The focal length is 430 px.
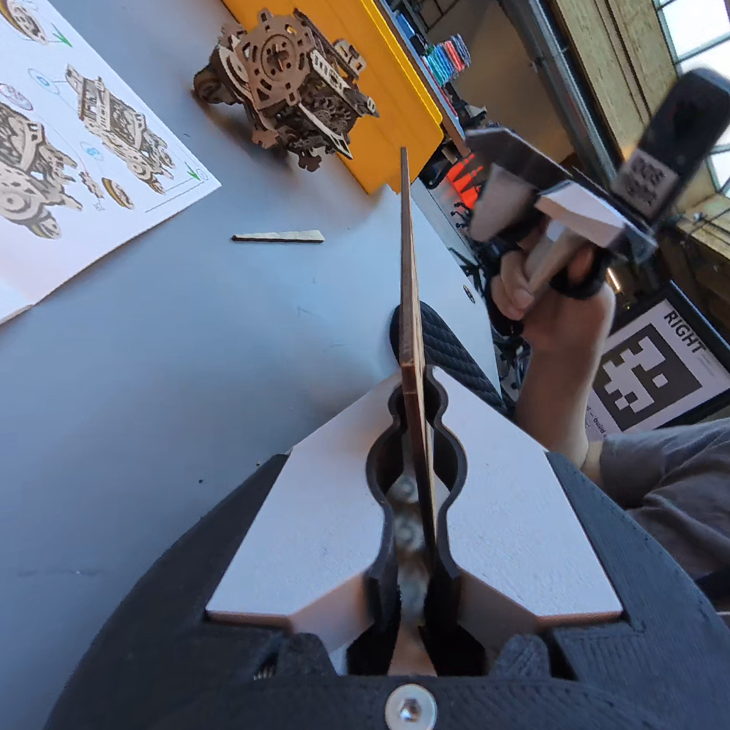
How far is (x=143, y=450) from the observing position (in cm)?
14.5

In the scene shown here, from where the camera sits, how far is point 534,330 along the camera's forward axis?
32.0 cm

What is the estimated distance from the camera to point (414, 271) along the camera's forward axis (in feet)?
0.396

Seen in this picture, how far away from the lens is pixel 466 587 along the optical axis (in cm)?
6.4

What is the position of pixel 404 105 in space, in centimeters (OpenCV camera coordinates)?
(4.6, -25.0, 45.6)

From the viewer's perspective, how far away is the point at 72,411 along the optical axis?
0.137 m

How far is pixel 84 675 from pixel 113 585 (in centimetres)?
6.5

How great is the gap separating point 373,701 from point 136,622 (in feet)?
0.127

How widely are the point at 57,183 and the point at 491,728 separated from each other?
204 mm

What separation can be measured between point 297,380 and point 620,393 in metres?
0.747

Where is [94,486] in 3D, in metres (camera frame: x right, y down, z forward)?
(-0.072, 0.035, 0.128)

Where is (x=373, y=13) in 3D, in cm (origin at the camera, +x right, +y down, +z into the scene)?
(2.2, -42.7, 59.0)

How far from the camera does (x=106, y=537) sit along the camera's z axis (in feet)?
0.403

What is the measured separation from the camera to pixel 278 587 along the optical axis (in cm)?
6.7

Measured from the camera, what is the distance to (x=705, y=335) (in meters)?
0.685

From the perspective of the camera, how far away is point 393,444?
10.2 centimetres
